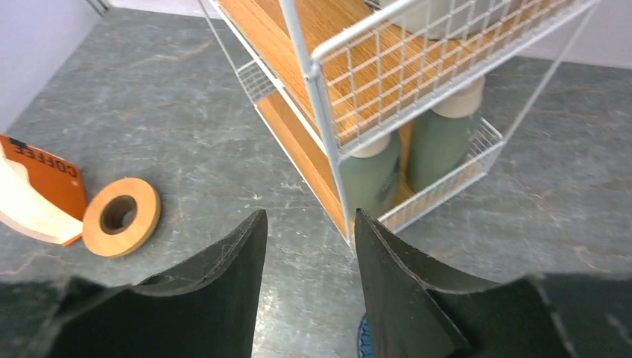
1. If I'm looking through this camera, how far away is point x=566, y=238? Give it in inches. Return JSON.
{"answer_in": 14.1}
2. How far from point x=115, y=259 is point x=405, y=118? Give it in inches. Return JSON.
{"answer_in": 18.5}
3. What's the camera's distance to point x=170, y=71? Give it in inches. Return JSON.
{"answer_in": 24.3}
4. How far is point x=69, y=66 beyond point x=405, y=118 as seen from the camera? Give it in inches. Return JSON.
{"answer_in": 20.2}
